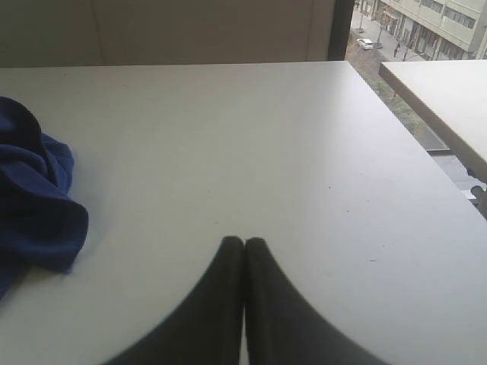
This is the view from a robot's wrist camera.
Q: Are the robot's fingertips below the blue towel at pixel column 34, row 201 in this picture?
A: Yes
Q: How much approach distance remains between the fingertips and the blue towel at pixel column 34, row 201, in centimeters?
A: 19.1 centimeters
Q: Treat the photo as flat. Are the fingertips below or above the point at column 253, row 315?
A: Above
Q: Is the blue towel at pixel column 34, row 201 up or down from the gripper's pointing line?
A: Down
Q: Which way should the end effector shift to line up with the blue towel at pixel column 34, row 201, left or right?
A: Left
